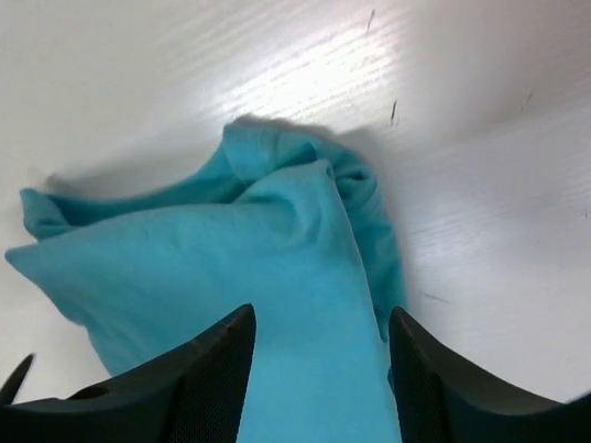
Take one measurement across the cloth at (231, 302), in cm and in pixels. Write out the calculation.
True size ≈ 19.9 cm
Edge pixels: (55, 304), (404, 302)
Apparent size = √((404 − 55)² + (304 − 302)²) = 349 px
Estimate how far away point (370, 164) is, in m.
0.197
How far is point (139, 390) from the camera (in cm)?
7.8
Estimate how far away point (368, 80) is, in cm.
17.9
